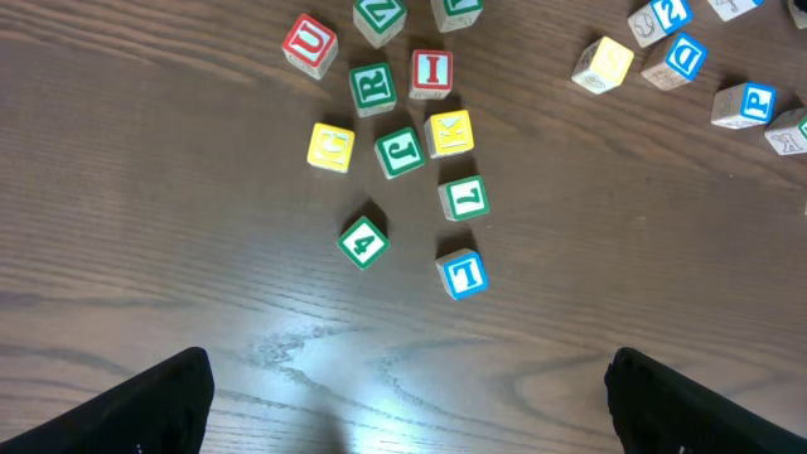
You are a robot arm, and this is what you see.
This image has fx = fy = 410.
> will need to grip the yellow block located at (329, 149), how wide is it
(in cm) Number only.
3.0
> What's the depth of the yellow block located at (329, 149) in this frame in cm? Number only.
30.4
> How far from the yellow block located at (329, 149) is the cube located at (744, 101) in cm? Number only.
34.8
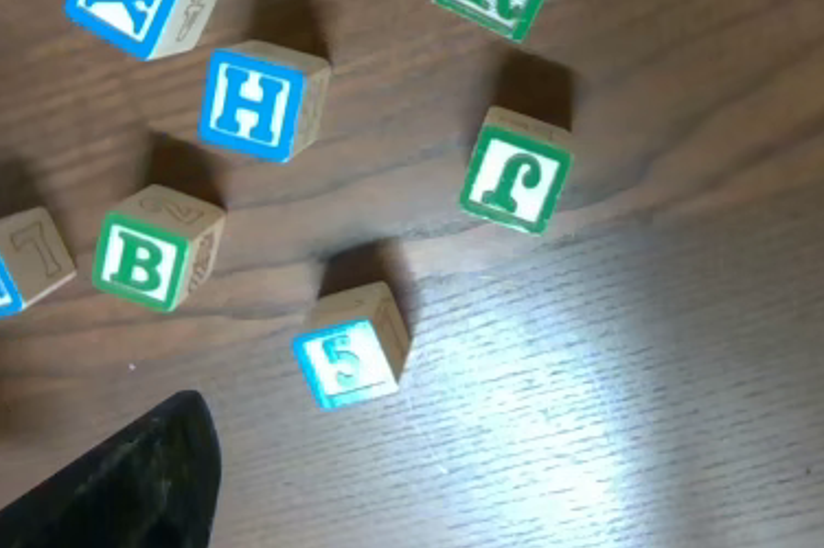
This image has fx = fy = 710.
> will need to grip the cube located at (158, 237), how wide is it
(in cm) Number only.
3.9
> What's the depth of the cube located at (158, 237) in this frame in cm? Number only.
23.8
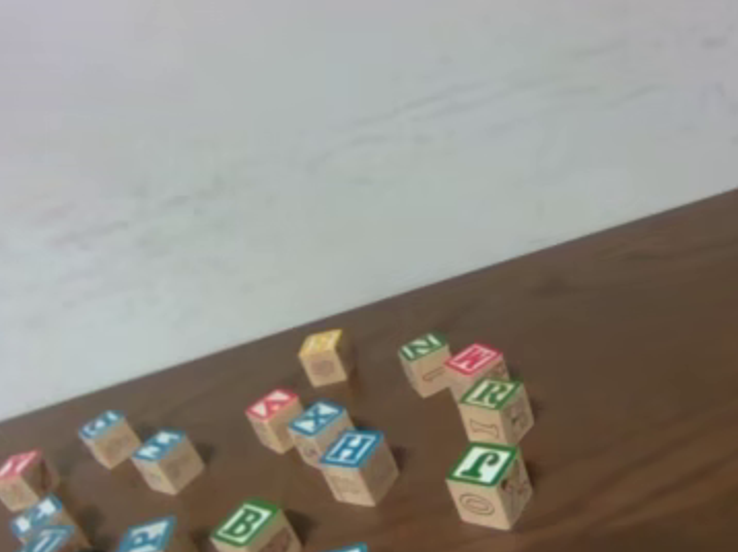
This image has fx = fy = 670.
> What's the depth of the cube located at (487, 478) in this frame in cm? Number only.
32.5
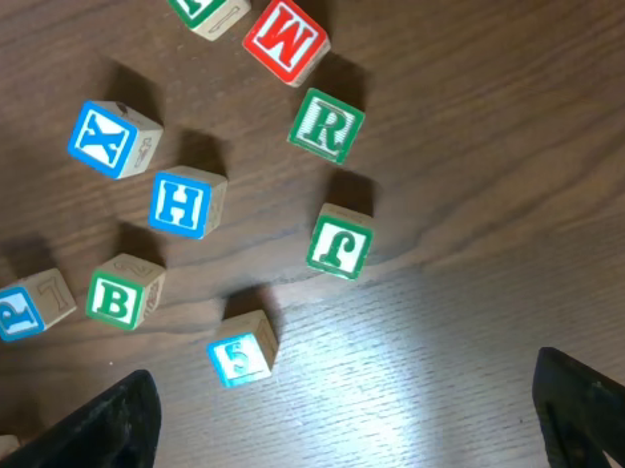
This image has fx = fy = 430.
> What's the depth of the green block located at (329, 121) in this frame in cm? Number only.
21.1
